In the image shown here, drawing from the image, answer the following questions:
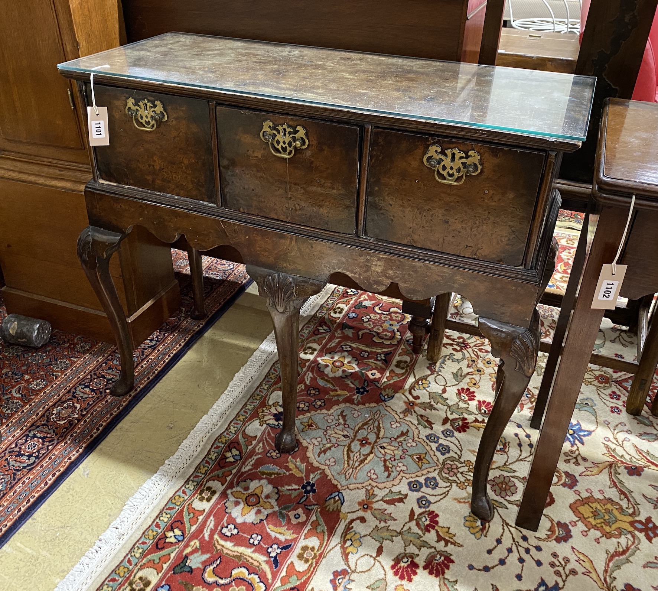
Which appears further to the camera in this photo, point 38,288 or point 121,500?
point 38,288

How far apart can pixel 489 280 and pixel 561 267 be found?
162cm

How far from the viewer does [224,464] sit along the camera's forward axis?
1683 mm

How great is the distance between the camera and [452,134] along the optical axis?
3.64 feet

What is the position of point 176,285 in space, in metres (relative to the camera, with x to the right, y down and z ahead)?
(-0.59, -0.04, 2.31)

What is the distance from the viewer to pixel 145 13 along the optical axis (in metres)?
1.83

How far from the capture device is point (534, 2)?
4.09m

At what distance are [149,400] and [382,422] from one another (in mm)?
740

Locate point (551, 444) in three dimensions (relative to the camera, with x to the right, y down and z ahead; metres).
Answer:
(0.51, 0.34, 1.38)

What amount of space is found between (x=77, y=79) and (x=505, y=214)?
3.38 ft

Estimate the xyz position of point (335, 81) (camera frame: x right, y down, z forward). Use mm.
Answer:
(15, -478, 1337)

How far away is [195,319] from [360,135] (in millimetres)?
1317

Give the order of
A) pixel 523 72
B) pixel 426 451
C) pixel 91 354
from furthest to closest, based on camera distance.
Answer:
pixel 91 354 > pixel 426 451 > pixel 523 72

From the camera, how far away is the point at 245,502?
157cm

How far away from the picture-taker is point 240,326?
2.27m

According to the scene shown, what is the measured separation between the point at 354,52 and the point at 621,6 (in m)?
0.67

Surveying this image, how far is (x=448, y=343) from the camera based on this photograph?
2.20m

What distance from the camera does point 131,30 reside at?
1882mm

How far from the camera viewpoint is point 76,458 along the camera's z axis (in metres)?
1.70

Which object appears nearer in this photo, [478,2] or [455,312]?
[478,2]

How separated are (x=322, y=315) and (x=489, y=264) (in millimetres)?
1191

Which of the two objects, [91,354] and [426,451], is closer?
[426,451]

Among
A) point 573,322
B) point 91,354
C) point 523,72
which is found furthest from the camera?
point 91,354
